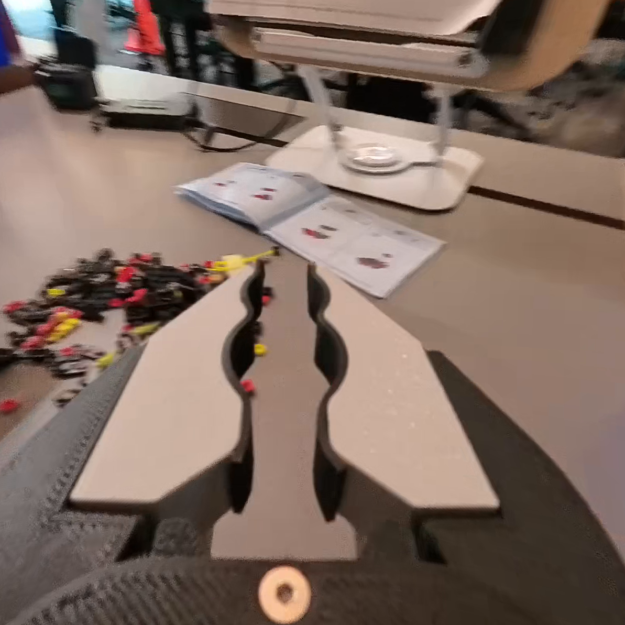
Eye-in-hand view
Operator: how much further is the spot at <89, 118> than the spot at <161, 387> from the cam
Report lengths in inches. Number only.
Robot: 21.2
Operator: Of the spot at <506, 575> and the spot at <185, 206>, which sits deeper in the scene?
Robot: spot at <185, 206>
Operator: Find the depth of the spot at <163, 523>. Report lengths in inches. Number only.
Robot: 2.4
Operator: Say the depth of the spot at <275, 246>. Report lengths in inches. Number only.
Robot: 14.8
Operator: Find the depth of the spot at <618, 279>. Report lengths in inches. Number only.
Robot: 14.3
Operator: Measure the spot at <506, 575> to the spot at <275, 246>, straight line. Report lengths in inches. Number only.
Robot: 13.3
